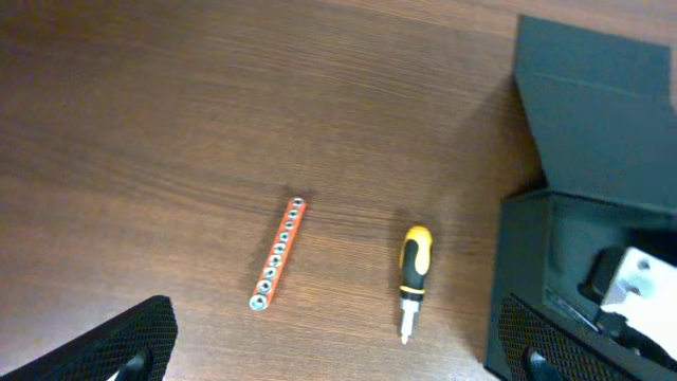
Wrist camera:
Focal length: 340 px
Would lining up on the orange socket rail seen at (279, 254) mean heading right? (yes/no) No
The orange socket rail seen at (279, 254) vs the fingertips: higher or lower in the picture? Higher
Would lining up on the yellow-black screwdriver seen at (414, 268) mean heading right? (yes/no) Yes
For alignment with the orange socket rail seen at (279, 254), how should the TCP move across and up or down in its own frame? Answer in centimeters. 6.1 cm left, 14.0 cm down
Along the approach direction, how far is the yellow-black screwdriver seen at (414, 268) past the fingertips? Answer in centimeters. 20.5 cm
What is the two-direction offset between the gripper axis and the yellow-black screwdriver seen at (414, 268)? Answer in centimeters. 7.5 cm right, 14.9 cm down
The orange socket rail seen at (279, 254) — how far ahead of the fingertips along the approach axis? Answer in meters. 0.216 m
